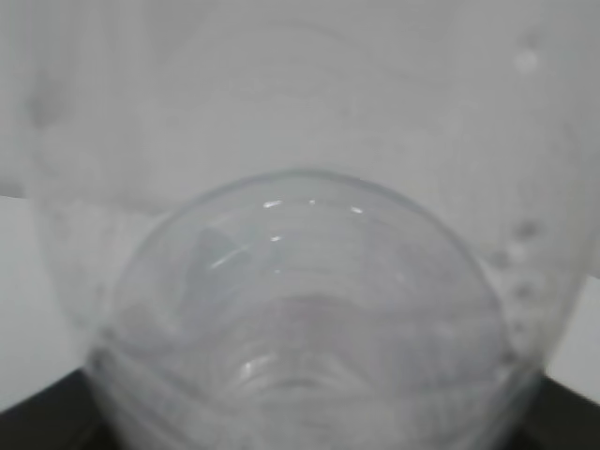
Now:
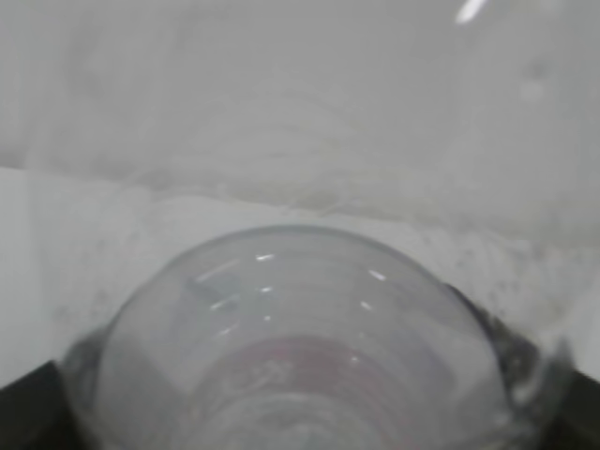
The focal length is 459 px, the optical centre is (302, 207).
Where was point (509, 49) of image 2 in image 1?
[401, 140]
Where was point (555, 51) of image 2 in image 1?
[428, 142]
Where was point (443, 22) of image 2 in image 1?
[361, 125]
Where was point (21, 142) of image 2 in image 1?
[78, 191]
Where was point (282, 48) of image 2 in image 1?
[263, 136]
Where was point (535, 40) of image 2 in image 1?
[416, 136]
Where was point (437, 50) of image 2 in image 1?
[358, 140]
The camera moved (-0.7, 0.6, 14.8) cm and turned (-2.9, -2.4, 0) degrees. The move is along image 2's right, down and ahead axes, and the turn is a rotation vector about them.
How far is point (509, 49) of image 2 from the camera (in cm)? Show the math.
Match in image 1: (401, 140)
Lens distortion: small
Corrected for the turn = (401, 140) rotated by (2.9, 2.4, 0) degrees = (422, 115)
Shift in x = 422 - 509 = -87 px
Pixels from centre = 422 - 302 = 120 px
Depth = (focal length · move right - pixels from centre · move ahead) / shift = (459 · (-0.7) - 120 · 14.8) / (-87) = (-321.3 - 1776) / (-87) = -2097.3 / (-87) = 24.1 cm
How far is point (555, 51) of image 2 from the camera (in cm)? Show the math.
Match in image 1: (428, 142)
Lens distortion: small
Corrected for the turn = (428, 142) rotated by (2.9, 2.4, 0) degrees = (450, 117)
Shift in x = 450 - 555 = -105 px
Pixels from centre = 450 - 302 = 148 px
Depth = (focal length · move right - pixels from centre · move ahead) / shift = (459 · (-0.7) - 148 · 14.8) / (-105) = (-321.3 - 2190.4) / (-105) = -2511.7 / (-105) = 23.9 cm
